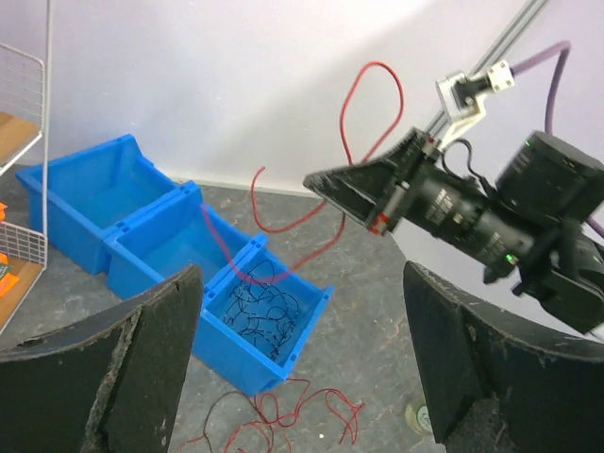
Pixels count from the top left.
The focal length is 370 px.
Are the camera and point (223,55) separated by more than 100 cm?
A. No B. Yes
A

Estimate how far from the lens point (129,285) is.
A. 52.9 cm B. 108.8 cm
A

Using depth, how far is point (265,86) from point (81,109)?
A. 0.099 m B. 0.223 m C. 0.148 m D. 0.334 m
D

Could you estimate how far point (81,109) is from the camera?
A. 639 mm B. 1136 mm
A

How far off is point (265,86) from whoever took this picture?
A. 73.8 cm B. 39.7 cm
A

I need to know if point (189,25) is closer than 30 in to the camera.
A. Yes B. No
A

